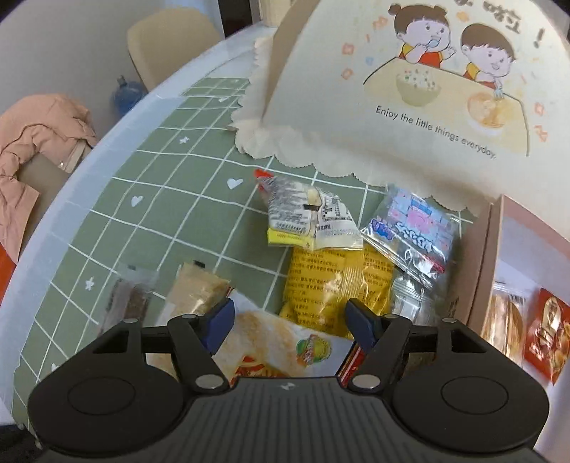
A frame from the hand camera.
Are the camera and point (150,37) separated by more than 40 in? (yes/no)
No.
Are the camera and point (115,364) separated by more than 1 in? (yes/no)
Yes.
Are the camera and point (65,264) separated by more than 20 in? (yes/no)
No.
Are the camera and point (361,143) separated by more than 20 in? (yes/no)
No.
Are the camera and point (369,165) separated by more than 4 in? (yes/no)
Yes.
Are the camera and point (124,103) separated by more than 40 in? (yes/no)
Yes.
